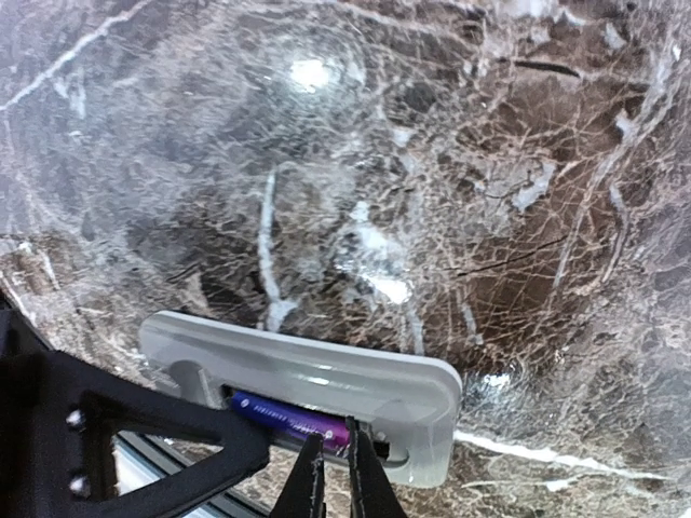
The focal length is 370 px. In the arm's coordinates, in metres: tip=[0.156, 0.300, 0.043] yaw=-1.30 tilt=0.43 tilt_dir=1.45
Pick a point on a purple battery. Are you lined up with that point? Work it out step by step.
Purple battery: pixel (286, 418)
Going straight down, the gripper lands at: (346, 431)
Gap right in the picture: about -0.020 m
Gap up in the picture: about -0.001 m
Picture right, in the arm's axes = (cos(yaw), sin(yaw)) = (cos(-1.30), sin(-1.30)) = (0.267, -0.964)
Picture up, in the arm's axes = (-sin(yaw), cos(yaw)) = (0.964, 0.267)
Move = gap right * picture right + gap up * picture up = -0.020 * (0.267, -0.964) + (-0.001) * (0.964, 0.267) = (-0.006, 0.019) m
Target = tip + move = (0.156, 0.300) + (-0.006, 0.019) = (0.150, 0.319) m
Length of the move = sqrt((-0.006)^2 + 0.019^2) = 0.01992 m
Lined up (within 0.02 m)? 0.01992 < 0.02, so yes
